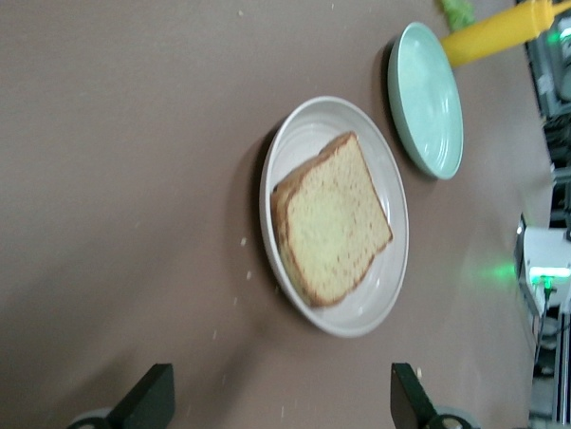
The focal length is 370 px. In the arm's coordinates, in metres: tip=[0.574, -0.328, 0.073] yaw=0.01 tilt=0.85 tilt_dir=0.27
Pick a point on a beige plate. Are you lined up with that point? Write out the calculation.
Beige plate: at (314, 129)
Going straight down, the gripper lands at: (188, 347)
Gap right in the image ≈ 0.112 m
Gap up in the image ≈ 0.164 m
Image right, in the arm's axes = (cos(yaw), sin(yaw)) = (cos(0.01), sin(0.01)) = (1.000, 0.010)
Image up, in the arm's axes = (-sin(yaw), cos(yaw)) = (-0.010, 1.000)
Move = gap right · image right + gap up · image up = 0.112 · (1.000, 0.010) + 0.164 · (-0.010, 1.000) = (0.110, 0.165) m
Target = tip + move = (0.574, -0.328) + (0.110, 0.165) = (0.684, -0.163) m
Length of the move = √(0.110² + 0.165²) = 0.198 m
Lined up (within 0.02 m)? 0.198 ≥ 0.02, so no
